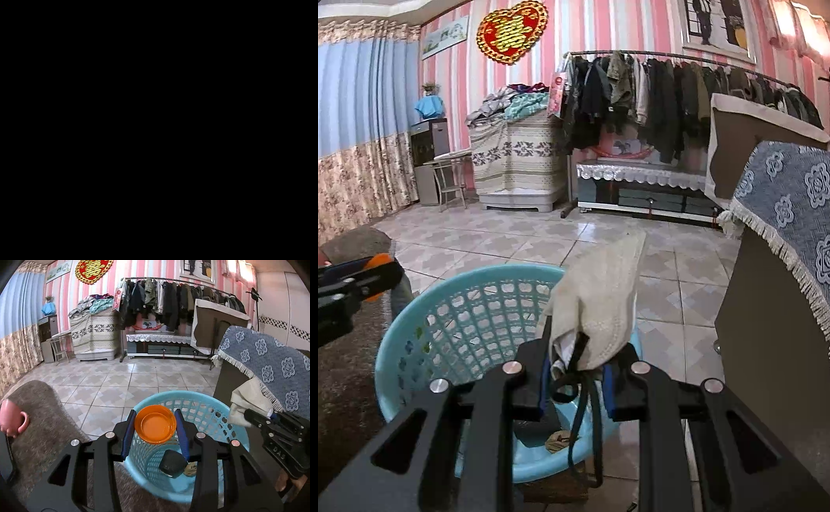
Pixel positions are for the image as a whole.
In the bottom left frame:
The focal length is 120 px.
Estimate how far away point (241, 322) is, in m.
1.366
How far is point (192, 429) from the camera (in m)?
0.085
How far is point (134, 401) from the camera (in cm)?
100.3
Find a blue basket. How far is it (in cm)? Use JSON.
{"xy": [242, 435], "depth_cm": 17.8}
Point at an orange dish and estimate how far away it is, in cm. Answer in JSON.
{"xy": [155, 424], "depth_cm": 11.3}
